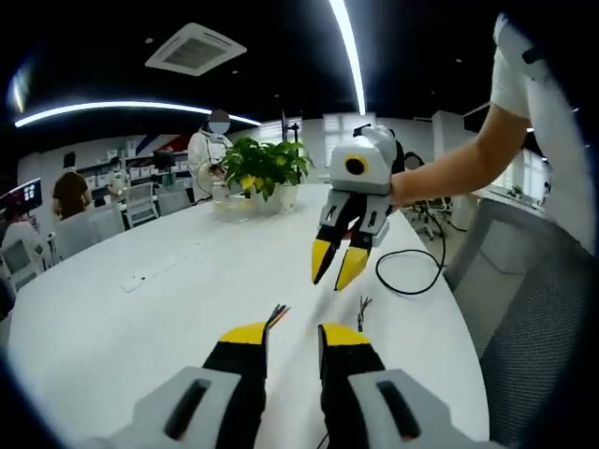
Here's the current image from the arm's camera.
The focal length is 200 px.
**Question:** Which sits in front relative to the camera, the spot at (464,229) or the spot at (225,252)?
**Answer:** The spot at (225,252).

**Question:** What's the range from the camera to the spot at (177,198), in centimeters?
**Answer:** 231cm.

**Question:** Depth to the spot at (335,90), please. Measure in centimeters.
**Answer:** 348cm.

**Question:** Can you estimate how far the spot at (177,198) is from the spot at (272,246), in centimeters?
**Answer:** 246cm.

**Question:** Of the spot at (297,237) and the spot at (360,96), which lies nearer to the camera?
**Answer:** The spot at (297,237).

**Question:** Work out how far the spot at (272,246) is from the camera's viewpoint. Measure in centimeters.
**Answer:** 48cm.

